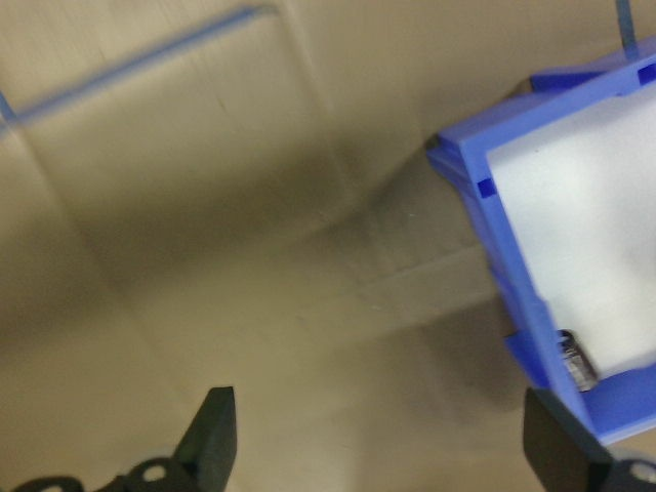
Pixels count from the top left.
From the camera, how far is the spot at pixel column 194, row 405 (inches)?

Close to 18.6 inches.

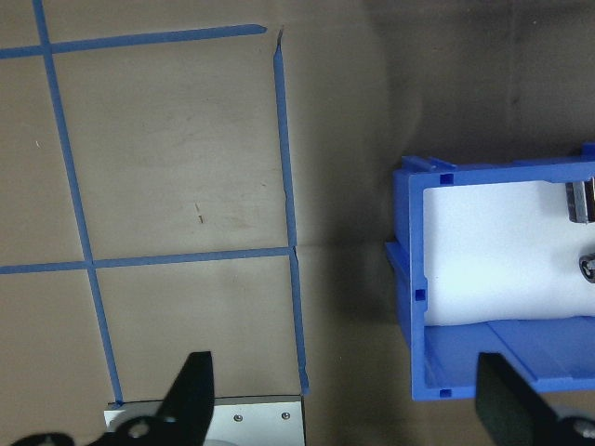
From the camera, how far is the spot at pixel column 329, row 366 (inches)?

Close to 20.8 inches.

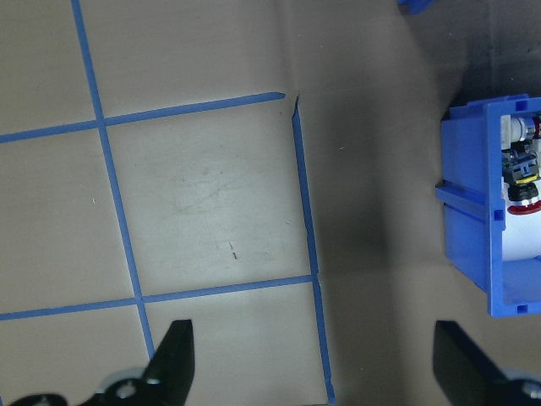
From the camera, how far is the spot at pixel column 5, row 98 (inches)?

Close to 19.1 inches.

